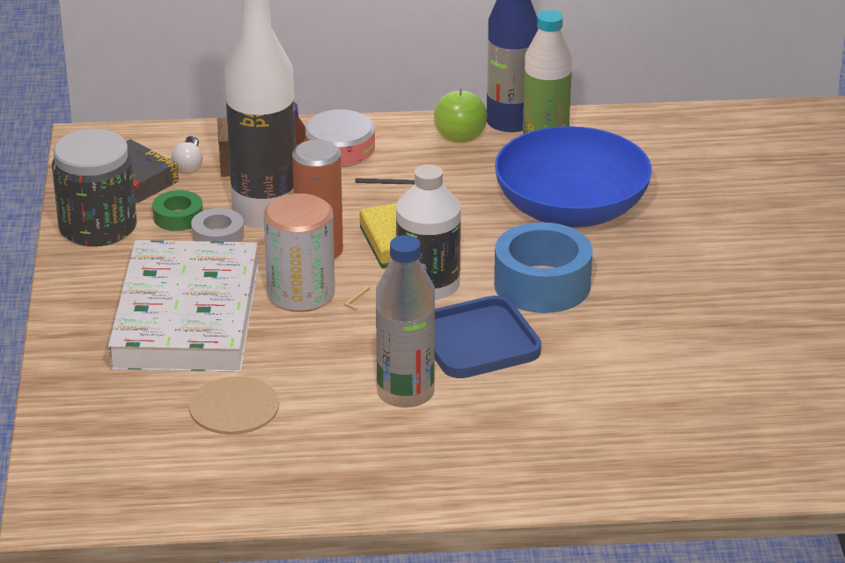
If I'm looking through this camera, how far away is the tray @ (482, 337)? approximately 2.36 meters
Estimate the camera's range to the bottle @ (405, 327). approximately 2.20 meters
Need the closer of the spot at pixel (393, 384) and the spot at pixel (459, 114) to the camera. the spot at pixel (393, 384)
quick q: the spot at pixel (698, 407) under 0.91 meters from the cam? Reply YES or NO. NO
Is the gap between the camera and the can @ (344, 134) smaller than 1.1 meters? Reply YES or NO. NO
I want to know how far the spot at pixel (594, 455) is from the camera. approximately 2.20 meters
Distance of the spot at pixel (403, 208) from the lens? approximately 2.38 meters
